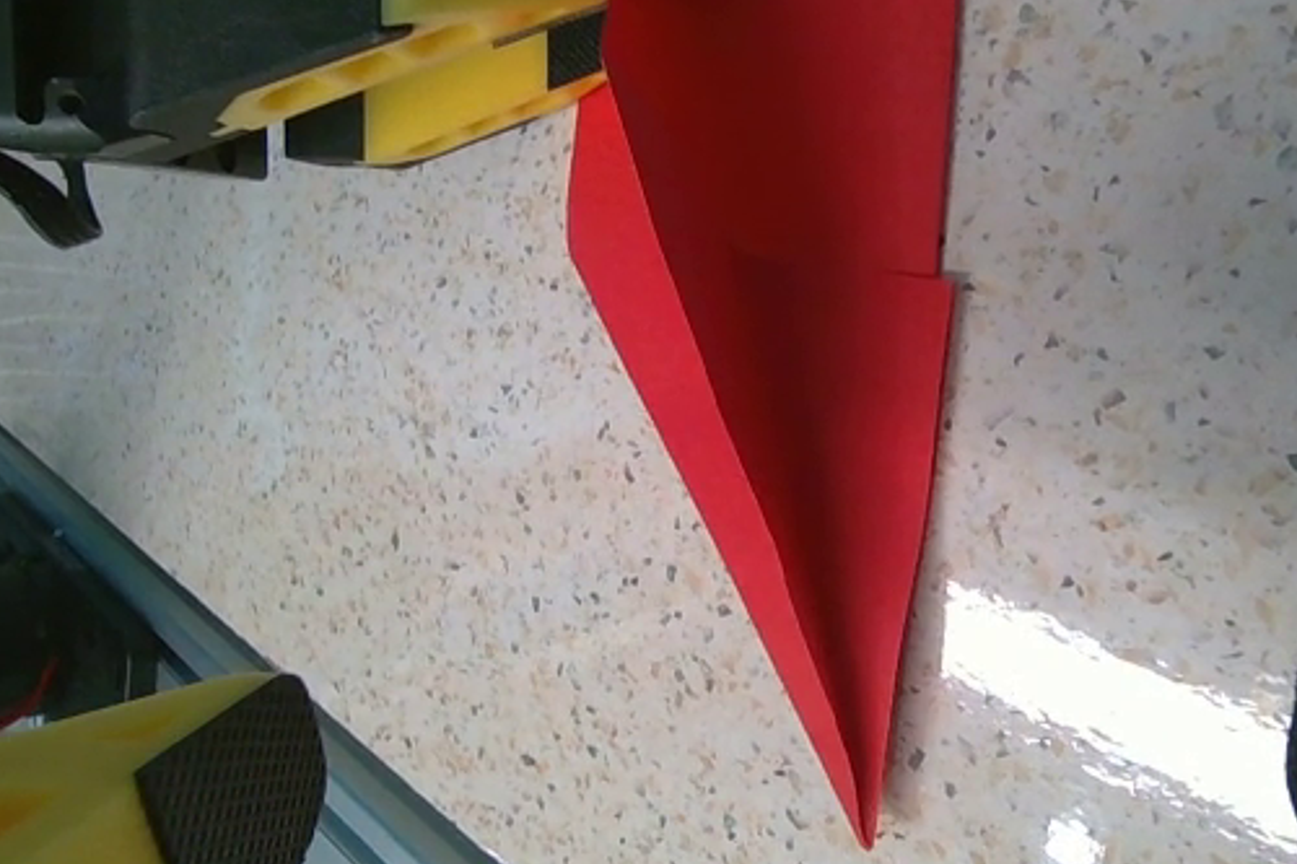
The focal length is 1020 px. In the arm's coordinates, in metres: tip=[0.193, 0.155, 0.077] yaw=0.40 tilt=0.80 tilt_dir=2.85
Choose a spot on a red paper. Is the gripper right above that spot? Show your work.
Red paper: pixel (763, 149)
Spot straight below the gripper: (1112, 585)
Offset right in the image ≈ -0.064 m
Offset up in the image ≈ 0.073 m
Image right, in the arm's axes = (cos(yaw), sin(yaw)) = (cos(0.40), sin(0.40)) = (0.921, 0.389)
Image up, in the arm's axes = (-sin(yaw), cos(yaw)) = (-0.389, 0.921)
Move = offset right × image right + offset up × image up = -0.064 × (0.921, 0.389) + 0.073 × (-0.389, 0.921) = (-0.087, 0.042) m
New position = tip + move = (0.193, 0.155) + (-0.087, 0.042) = (0.106, 0.197) m
Distance to move = √((-0.087)² + 0.042²) = 0.097 m
Lined up (within 0.02 m)? 0.097 ≥ 0.02, so no
